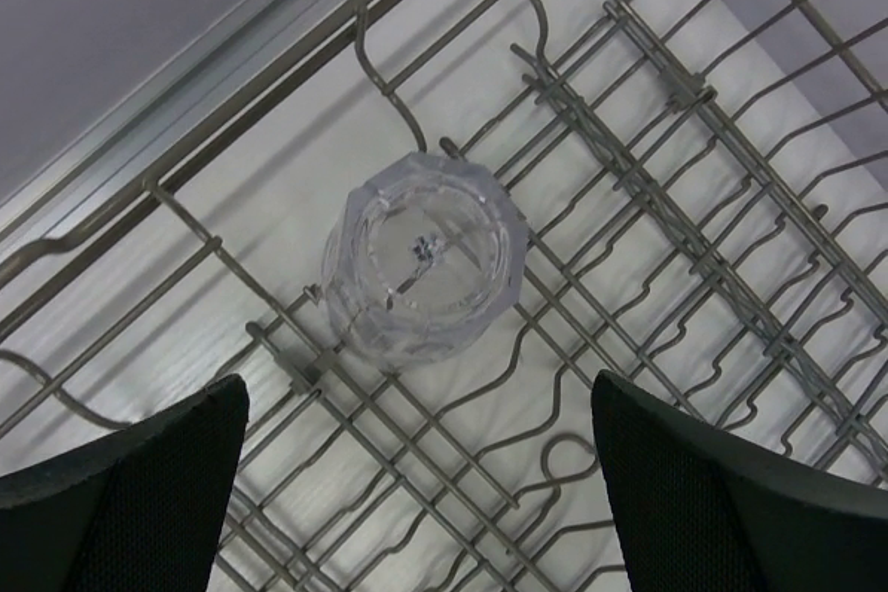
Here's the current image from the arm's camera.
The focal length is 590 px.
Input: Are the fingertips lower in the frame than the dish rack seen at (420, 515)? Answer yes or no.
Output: No.
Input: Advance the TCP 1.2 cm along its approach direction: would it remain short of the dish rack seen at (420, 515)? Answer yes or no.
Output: Yes.
